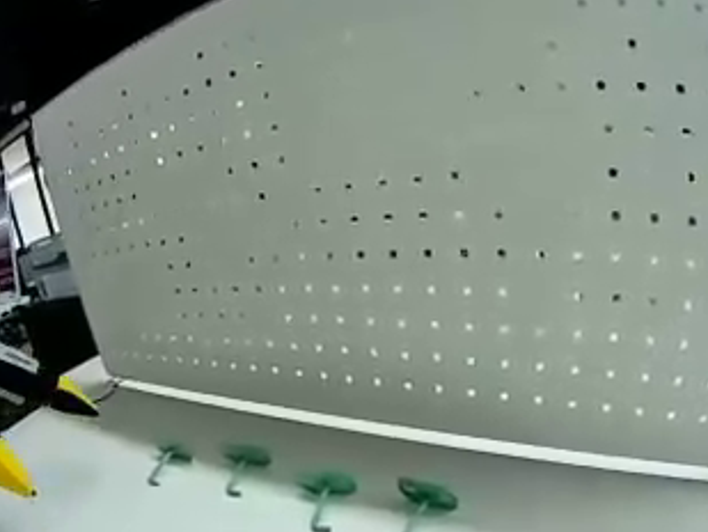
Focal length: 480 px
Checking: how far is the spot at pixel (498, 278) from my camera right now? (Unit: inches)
12.4
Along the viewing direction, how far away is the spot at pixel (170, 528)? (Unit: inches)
11.5
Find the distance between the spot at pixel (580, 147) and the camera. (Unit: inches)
10.6
